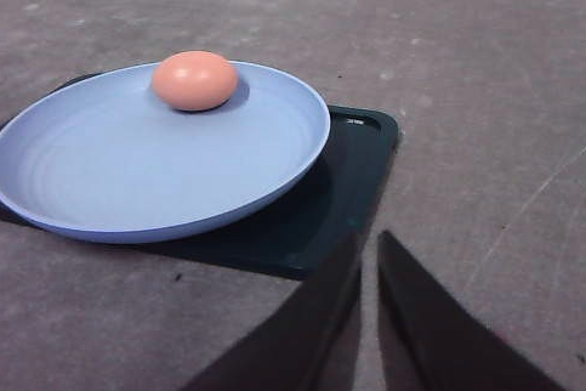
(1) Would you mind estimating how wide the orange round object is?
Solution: 57 millimeters.
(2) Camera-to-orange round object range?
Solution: 380 millimeters.
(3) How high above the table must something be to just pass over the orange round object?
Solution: 48 millimeters.
